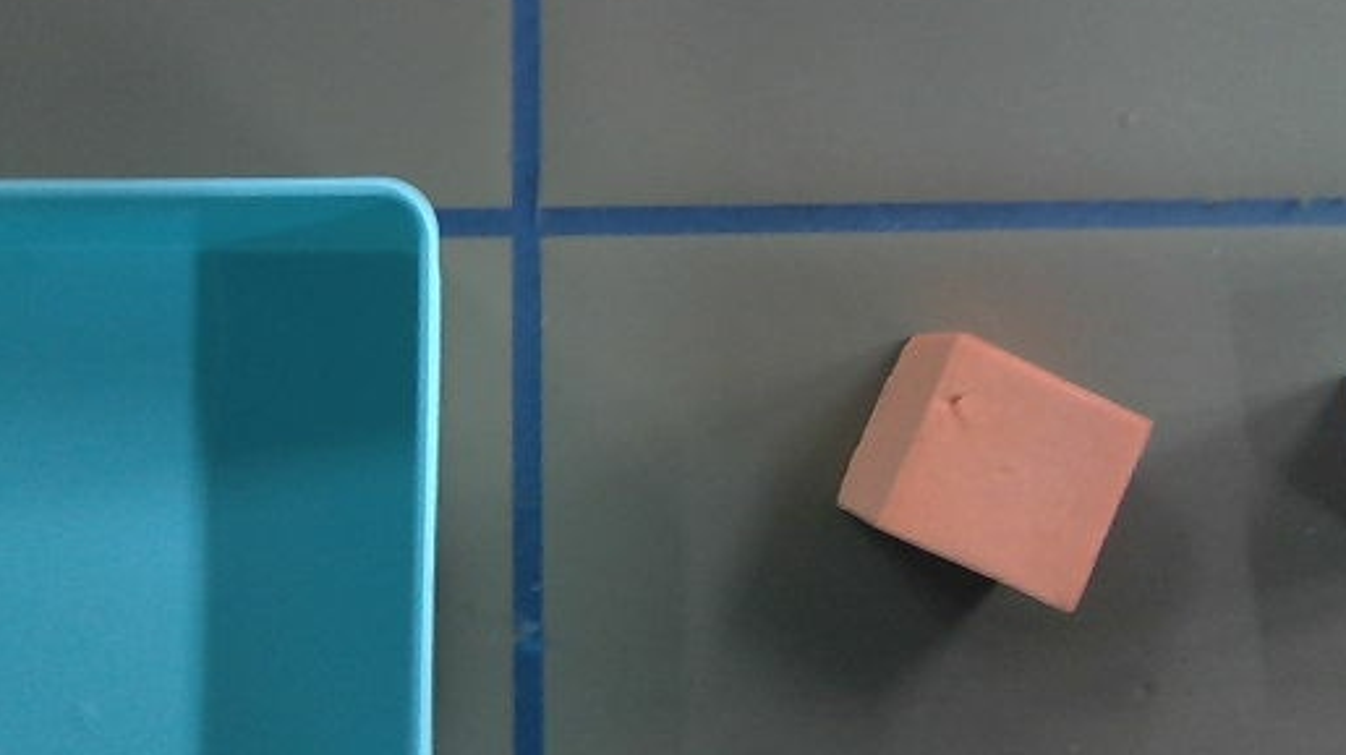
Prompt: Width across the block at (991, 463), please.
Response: 3.0 inches.

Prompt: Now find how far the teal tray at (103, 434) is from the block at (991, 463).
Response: 11.0 inches.

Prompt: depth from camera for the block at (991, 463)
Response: 13.9 inches.

